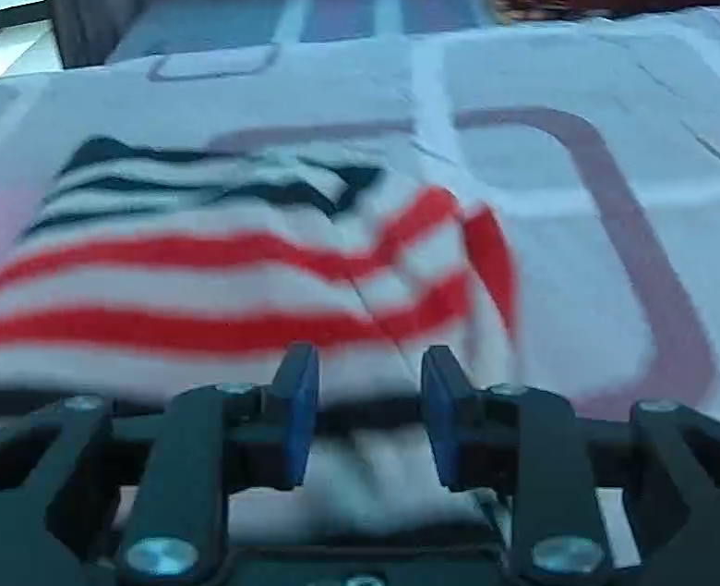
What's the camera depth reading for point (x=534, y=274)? About 318 mm.
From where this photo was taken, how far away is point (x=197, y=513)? About 69 mm.
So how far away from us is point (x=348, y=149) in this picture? About 414 mm.
